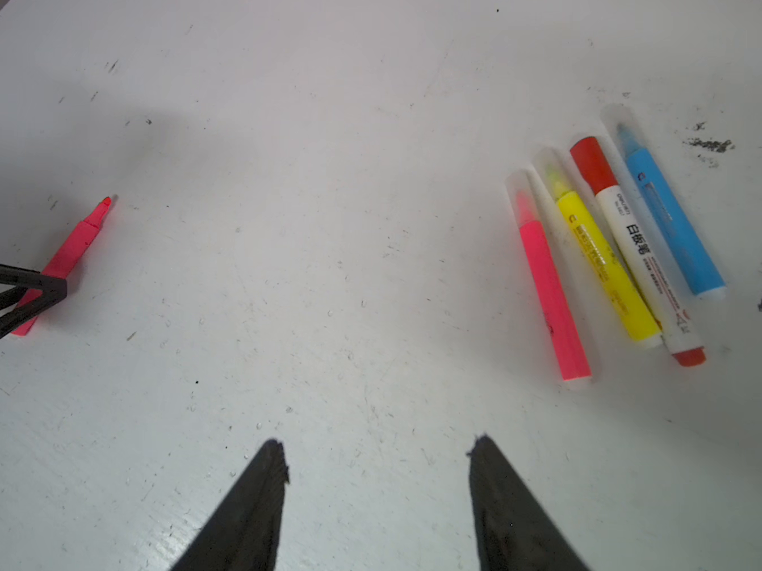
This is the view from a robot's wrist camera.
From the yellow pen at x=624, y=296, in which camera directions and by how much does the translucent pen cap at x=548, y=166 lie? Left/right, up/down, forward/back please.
left by 2.6 cm, up by 7.9 cm, forward by 4.3 cm

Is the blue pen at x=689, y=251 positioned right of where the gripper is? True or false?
true

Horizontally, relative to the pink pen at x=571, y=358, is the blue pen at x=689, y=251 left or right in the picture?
right

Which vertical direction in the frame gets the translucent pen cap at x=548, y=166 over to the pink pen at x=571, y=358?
down

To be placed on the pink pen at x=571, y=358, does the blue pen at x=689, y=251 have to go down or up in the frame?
down

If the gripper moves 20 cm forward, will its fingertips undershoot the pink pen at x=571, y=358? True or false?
false

